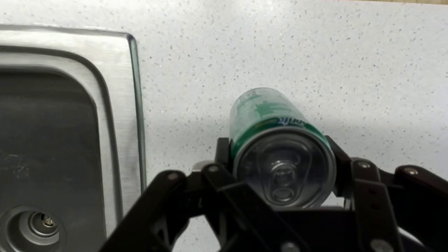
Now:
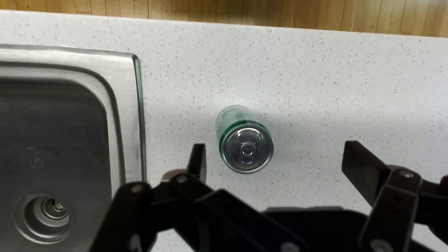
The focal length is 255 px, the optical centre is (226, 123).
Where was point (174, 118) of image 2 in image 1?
[179, 113]
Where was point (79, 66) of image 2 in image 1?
[61, 49]
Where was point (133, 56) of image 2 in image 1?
[129, 36]
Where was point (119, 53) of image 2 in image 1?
[111, 32]
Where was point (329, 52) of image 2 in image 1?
[367, 27]
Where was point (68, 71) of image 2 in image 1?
[49, 57]
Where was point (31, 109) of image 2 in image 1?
[13, 109]
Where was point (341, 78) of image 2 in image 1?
[381, 59]
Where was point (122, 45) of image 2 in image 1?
[115, 23]
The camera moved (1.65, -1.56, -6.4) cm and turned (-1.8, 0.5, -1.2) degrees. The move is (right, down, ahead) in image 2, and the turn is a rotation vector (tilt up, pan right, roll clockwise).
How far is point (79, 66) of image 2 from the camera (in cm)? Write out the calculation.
Match in image 1: (61, 49)
Lens distortion: small
With the camera's turn undone = (61, 49) rotated by (1.8, -0.5, 1.2) degrees = (58, 36)
Disparity in y = 36 - 66 = -30 px
Pixels from centre = 36 - 123 = -87 px
Depth = (focal length · move down - pixels from centre · move ahead) / disparity = (255 · (-1.56) - (-87) · (-6.4)) / (-30) = (-397.8 - 556.8) / (-30) = -954.6 / (-30) = 31.8 cm
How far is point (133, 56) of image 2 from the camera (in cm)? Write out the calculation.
Match in image 1: (129, 36)
Lens distortion: small
With the camera's turn undone = (129, 36) rotated by (1.8, -0.5, 1.2) degrees = (127, 25)
Disparity in y = 25 - 56 = -31 px
Pixels from centre = 25 - 123 = -98 px
Depth = (focal length · move down - pixels from centre · move ahead) / disparity = (255 · (-1.56) - (-98) · (-6.4)) / (-31) = (-397.8 - 627.2) / (-31) = -1025 / (-31) = 33.1 cm
